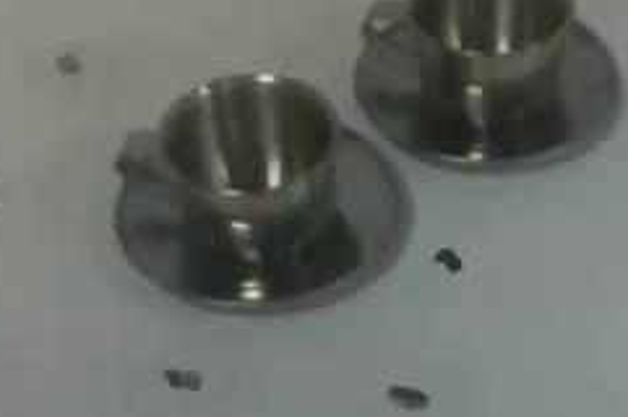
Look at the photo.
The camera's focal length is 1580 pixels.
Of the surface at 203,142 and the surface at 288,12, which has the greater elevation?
surface at 203,142

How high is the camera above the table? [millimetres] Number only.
358

